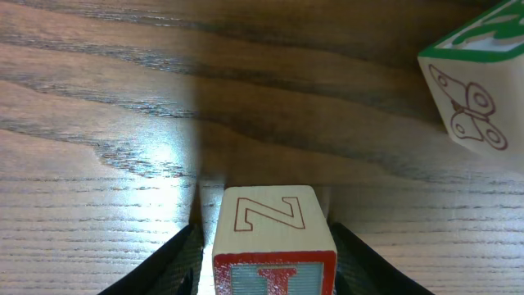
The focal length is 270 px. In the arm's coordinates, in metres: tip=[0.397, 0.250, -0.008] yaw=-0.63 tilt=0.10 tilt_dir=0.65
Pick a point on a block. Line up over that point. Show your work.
Block: at (273, 247)
Going straight down, the gripper lands at: (258, 238)
Offset right in the picture ≈ 0.002 m
Offset up in the picture ≈ 0.021 m (measured in the arm's xy plane; from this camera angle, the point appears below the landing spot)
Picture right, in the arm's axes = (cos(yaw), sin(yaw)) = (cos(-0.63), sin(-0.63)) = (0.808, -0.589)
Picture up, in the arm's axes = (-sin(yaw), cos(yaw)) = (0.589, 0.808)
Move = offset right × picture right + offset up × picture up = 0.002 × (0.808, -0.589) + 0.021 × (0.589, 0.808) = (0.014, 0.016) m
New position = tip + move = (0.397, 0.250) + (0.014, 0.016) = (0.411, 0.266) m
Distance to move = √(0.014² + 0.016²) = 0.021 m
Lined up already (within 0.02 m)? 0.021 ≥ 0.02, so no
